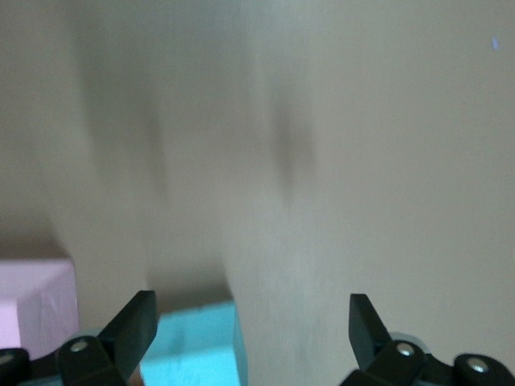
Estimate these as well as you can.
(1) What's the along-axis gap between the gripper tips and the pale pink block at (38, 296)?
Solution: 4.7 centimeters.
(2) What's the image-vertical offset of the light blue block at (197, 349) from the gripper's line in the wrist camera?
Solution: Down by 5.0 centimeters.
(3) how far forward must the claw go to be level with the light blue block at (197, 349)
Solution: 4.6 centimeters.
(4) Would the gripper have to move left or right to meet the pale pink block at (38, 296)?
Solution: Left.
